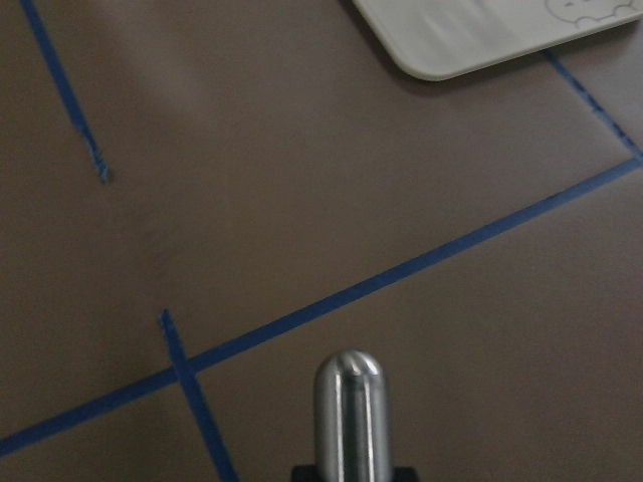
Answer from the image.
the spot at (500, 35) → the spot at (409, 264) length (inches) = 11
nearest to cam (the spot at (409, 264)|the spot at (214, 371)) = spot at (214, 371)
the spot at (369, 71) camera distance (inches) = 17
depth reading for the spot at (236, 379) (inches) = 12
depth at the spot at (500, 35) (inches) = 18
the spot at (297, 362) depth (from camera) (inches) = 12
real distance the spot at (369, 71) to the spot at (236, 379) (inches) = 11
